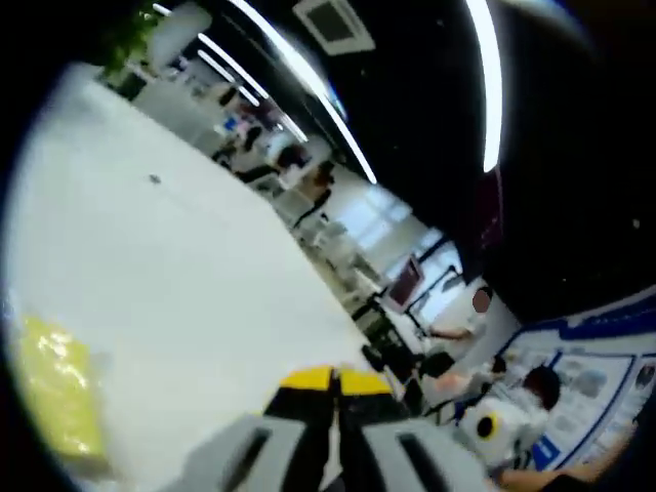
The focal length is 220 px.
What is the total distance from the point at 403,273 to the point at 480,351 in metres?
3.611

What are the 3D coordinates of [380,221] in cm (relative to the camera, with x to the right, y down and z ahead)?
(102.6, -105.5, 495.2)

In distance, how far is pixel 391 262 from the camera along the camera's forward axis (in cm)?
461.3

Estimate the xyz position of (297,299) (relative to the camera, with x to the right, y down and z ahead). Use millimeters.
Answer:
(-98, 82, 520)

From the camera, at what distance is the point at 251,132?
6.954 feet

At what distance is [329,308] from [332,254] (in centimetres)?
415.2

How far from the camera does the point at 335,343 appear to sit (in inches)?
19.46

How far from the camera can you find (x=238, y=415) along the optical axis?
6.54 inches

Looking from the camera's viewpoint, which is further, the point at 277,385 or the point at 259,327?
the point at 259,327

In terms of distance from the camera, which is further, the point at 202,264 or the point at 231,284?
the point at 231,284

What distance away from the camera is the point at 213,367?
192 mm

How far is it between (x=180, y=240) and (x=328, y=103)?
434.3cm

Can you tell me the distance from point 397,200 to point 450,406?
4.521 metres

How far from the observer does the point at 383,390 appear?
0.081 metres

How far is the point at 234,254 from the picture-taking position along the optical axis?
421 millimetres

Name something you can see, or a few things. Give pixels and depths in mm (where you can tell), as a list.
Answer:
- yellow block (56, 402)
- white tabletop (174, 277): 233 mm

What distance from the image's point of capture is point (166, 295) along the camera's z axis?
200 millimetres

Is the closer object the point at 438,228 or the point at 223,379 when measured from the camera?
the point at 223,379
